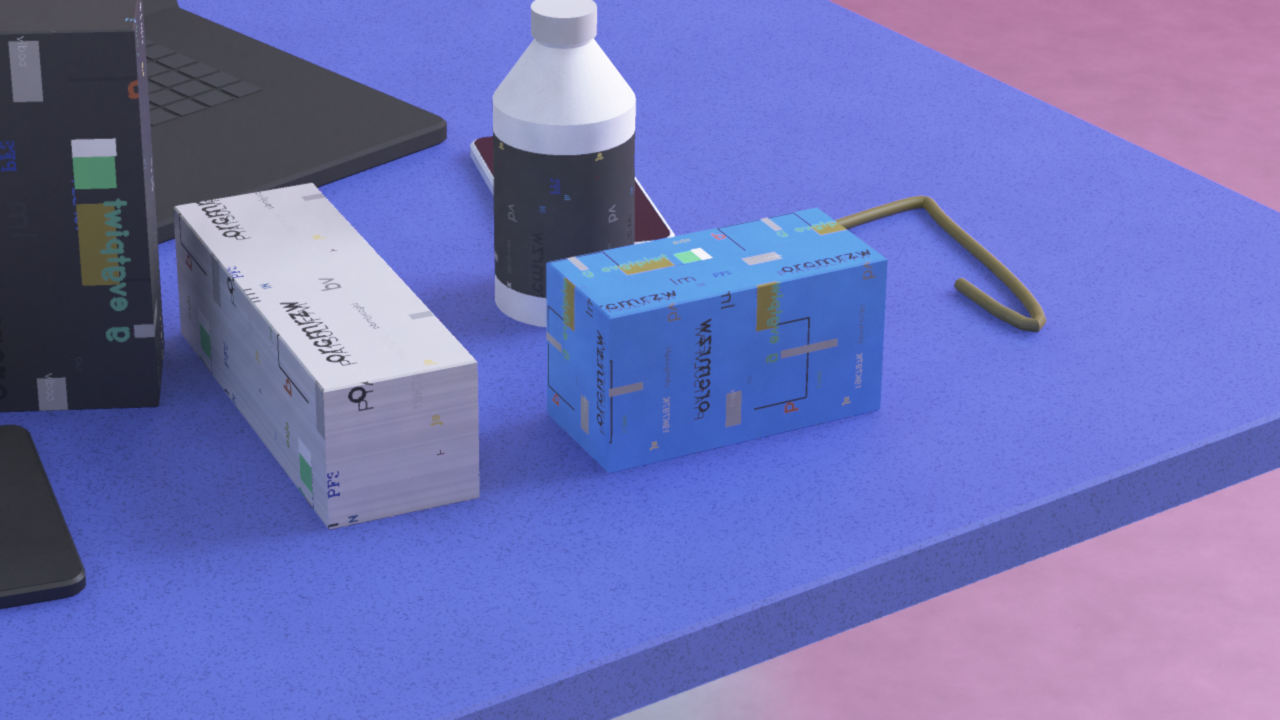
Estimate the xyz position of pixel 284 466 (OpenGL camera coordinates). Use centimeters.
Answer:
(-15.2, -4.5, -136.2)

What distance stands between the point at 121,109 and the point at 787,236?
0.964 feet

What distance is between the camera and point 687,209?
1.61 m

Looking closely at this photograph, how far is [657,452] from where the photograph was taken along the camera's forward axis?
137.2cm

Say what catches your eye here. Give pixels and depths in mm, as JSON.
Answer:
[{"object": "bottle", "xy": [559, 156], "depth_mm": 1452}]

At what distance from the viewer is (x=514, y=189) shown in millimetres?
1469

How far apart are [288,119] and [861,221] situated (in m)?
0.31

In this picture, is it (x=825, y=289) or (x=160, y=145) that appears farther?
(x=160, y=145)

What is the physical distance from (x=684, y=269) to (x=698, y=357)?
0.04 metres

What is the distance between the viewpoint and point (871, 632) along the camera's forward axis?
265.0cm

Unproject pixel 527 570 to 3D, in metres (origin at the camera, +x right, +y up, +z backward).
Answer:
(-0.045, -0.085, -1.292)

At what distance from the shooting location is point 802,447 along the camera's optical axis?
1.39 meters

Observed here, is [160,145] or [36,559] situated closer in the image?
[36,559]

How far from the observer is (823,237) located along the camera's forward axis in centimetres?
140.5

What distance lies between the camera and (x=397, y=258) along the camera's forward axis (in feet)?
5.11

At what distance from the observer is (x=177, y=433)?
1394 millimetres

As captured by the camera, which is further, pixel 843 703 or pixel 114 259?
pixel 843 703

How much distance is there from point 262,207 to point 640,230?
20.9cm
